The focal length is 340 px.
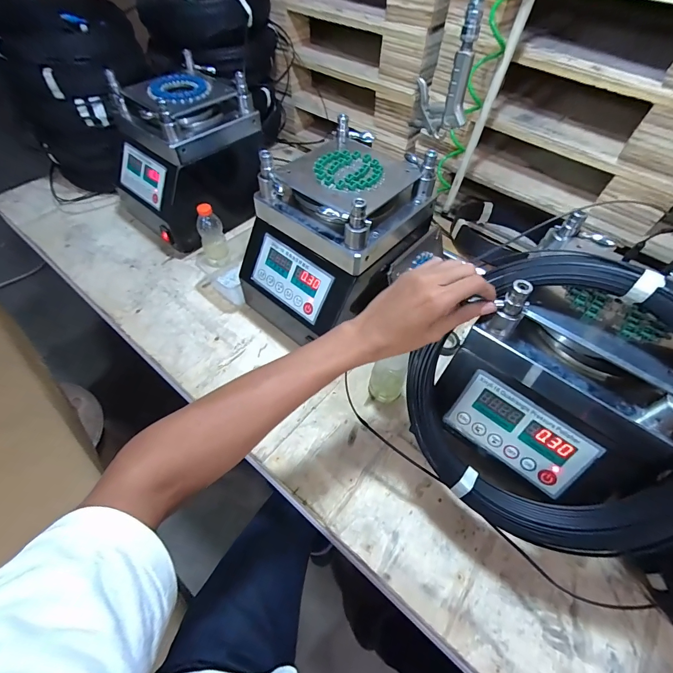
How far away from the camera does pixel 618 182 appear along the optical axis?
2.385 feet

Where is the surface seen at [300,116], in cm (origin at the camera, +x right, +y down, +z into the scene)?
(-12.9, -78.0, 122.2)

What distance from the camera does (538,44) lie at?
0.689 m

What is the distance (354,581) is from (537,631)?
72.7cm

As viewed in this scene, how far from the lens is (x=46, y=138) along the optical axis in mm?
871

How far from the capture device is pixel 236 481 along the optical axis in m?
1.196

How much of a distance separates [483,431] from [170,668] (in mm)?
500

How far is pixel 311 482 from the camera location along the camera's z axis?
52.4 cm

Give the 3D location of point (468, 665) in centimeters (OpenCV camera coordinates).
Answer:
(15.5, 38.8, 40.6)

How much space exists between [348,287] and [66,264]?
0.698 m

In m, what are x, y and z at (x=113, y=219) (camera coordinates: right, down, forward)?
(-0.580, -0.305, 0.892)

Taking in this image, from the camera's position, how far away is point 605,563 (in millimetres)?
470

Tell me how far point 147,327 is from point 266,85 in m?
0.826

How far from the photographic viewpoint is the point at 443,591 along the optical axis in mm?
447

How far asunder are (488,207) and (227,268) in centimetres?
69.9

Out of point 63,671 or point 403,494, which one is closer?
point 63,671

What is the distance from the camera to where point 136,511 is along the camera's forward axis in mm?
270

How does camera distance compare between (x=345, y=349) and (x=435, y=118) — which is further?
(x=435, y=118)

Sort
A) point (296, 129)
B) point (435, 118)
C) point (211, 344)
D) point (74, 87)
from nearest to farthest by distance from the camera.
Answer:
point (435, 118) → point (211, 344) → point (74, 87) → point (296, 129)

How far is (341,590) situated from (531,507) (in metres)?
0.898

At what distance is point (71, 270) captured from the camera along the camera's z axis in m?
0.773

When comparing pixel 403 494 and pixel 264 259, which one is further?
pixel 264 259

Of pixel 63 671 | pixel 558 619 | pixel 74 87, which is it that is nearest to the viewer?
pixel 63 671
